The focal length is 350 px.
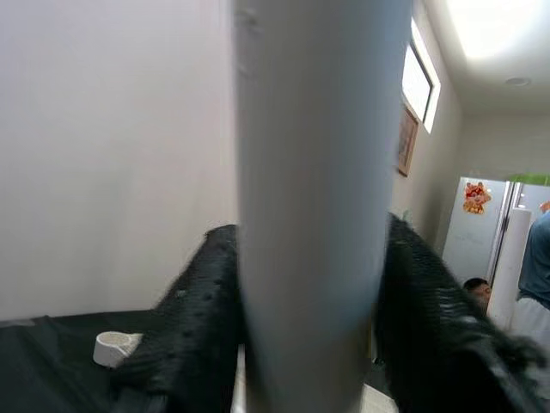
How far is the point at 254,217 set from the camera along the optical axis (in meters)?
0.062

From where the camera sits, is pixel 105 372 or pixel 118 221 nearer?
pixel 105 372

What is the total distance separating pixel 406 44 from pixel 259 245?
0.047 m

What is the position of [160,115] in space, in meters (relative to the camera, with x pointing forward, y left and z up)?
(0.849, 0.281, 0.224)

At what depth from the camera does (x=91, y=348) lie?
647 mm

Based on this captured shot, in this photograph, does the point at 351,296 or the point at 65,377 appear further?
the point at 65,377

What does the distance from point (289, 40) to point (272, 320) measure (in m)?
0.051

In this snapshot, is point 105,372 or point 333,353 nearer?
point 333,353

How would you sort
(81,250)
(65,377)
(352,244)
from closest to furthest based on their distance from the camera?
(352,244), (65,377), (81,250)

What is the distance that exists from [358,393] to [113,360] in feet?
2.013

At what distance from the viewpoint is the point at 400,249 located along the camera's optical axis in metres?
0.073

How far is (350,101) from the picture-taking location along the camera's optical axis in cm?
6.3

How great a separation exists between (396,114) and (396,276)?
32mm

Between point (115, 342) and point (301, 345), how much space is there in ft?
2.110

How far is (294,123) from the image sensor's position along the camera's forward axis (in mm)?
63

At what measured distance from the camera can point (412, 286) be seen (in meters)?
0.064

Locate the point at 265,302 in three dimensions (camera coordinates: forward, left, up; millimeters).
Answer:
(65, 2, -18)

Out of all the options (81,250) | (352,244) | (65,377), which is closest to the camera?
(352,244)

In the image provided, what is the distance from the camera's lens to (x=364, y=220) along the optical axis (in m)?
0.060

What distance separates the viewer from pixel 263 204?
0.198 ft

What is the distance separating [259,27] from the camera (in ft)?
0.208

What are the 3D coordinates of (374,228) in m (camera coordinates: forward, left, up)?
(0.062, -0.018, -0.004)
